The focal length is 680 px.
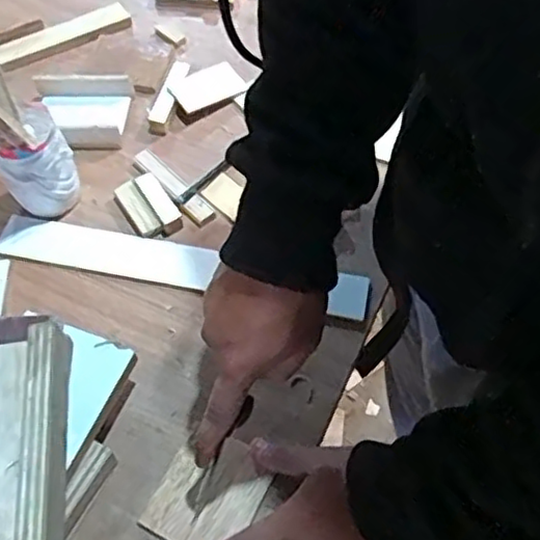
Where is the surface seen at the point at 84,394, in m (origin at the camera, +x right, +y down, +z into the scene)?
(-0.136, 0.091, 0.508)

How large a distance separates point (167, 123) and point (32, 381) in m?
0.343

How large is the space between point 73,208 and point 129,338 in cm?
15.5

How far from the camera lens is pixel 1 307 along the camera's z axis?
0.591m

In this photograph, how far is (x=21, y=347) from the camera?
0.463m

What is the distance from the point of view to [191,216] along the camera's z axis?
63.5 cm

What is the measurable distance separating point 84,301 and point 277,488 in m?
0.234

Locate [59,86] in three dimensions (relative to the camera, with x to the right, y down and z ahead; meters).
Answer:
(-0.220, -0.194, 0.711)

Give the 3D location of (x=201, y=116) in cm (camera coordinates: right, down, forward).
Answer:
(-7.1, -16.2, 70.7)

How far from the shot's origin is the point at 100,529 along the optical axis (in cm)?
50.6

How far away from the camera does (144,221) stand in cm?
63.1

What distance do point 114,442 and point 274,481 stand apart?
0.424 feet

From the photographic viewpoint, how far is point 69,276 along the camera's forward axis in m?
0.608

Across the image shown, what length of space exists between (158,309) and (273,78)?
26.6 cm

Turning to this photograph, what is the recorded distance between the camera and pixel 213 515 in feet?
1.643

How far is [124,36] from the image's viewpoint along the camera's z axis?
769 mm

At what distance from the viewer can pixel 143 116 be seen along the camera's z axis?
2.335ft
